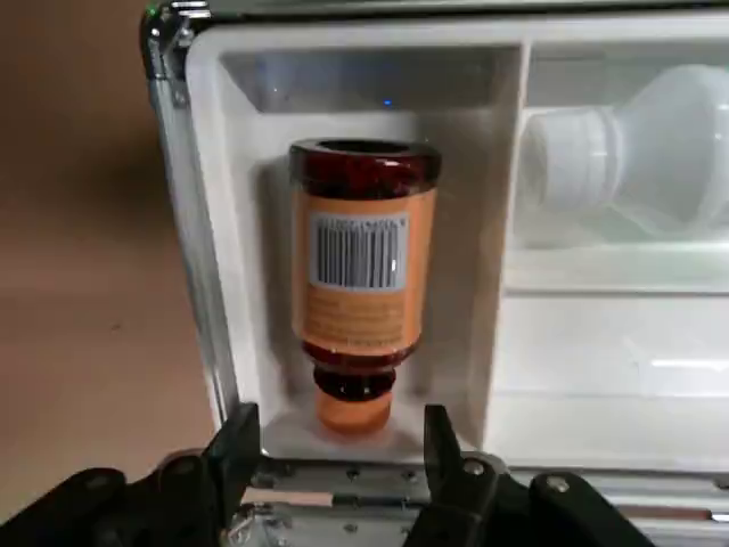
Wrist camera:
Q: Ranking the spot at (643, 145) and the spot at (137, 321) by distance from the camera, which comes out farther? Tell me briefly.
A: The spot at (137, 321) is further away.
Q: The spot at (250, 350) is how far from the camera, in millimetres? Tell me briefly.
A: It's roughly 147 mm from the lens.
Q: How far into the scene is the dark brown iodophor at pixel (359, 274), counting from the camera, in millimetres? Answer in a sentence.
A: The dark brown iodophor at pixel (359, 274) sits about 128 mm away.
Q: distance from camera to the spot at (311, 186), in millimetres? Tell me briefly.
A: I'd say 121 mm.
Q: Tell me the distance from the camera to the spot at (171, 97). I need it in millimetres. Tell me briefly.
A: About 112 mm.
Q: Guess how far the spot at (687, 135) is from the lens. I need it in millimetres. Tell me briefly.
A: The spot at (687, 135) sits about 110 mm away.
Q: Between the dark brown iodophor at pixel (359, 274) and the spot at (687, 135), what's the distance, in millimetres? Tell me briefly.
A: roughly 92 mm
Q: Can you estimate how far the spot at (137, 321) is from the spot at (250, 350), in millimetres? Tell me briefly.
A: It's about 170 mm.
